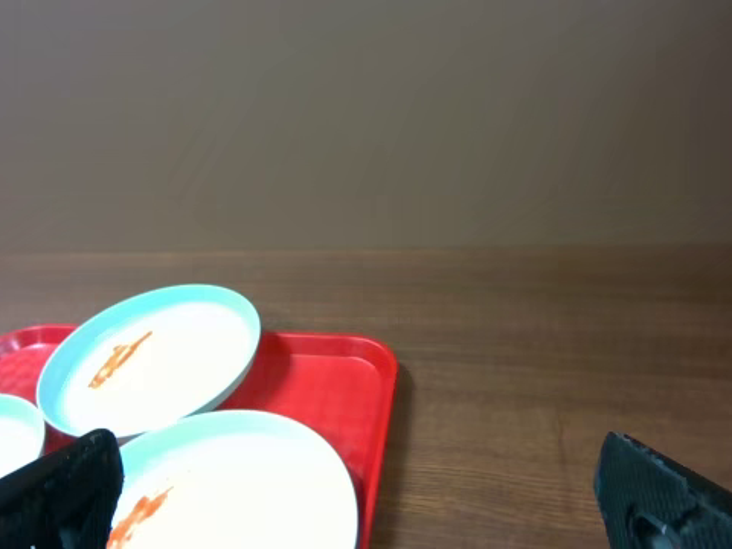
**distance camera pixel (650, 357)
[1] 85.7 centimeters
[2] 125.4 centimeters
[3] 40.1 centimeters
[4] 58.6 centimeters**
3

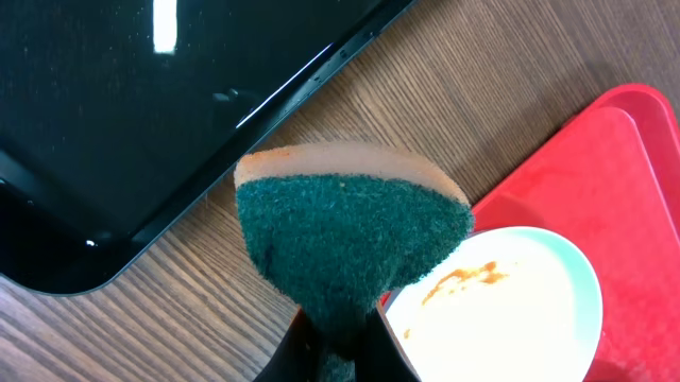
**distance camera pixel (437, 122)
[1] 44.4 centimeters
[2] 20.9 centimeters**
2

